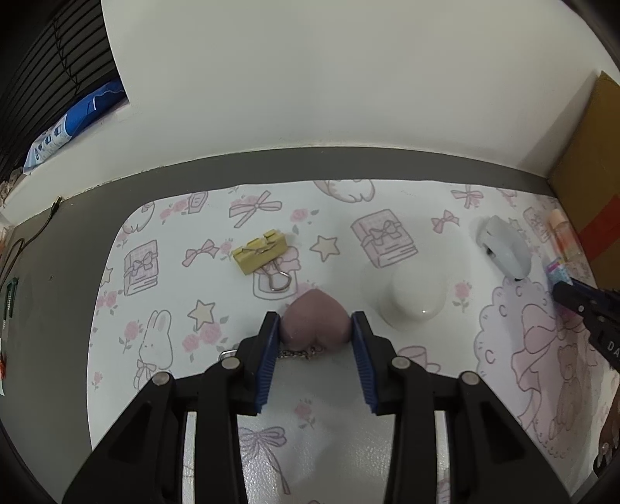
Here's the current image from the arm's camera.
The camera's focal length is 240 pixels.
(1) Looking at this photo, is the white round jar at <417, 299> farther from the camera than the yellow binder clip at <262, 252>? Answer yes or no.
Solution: No
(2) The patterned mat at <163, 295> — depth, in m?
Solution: 0.134 meters
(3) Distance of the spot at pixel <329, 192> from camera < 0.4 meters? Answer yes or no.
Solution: Yes
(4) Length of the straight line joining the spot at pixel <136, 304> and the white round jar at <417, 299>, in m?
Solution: 0.176 meters
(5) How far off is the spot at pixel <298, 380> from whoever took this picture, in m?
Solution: 0.112 meters
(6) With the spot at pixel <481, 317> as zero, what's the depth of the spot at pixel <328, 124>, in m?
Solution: 0.061 meters
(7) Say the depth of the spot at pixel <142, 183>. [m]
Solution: 0.190 meters
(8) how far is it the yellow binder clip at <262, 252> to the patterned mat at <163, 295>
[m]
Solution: 0.076 meters
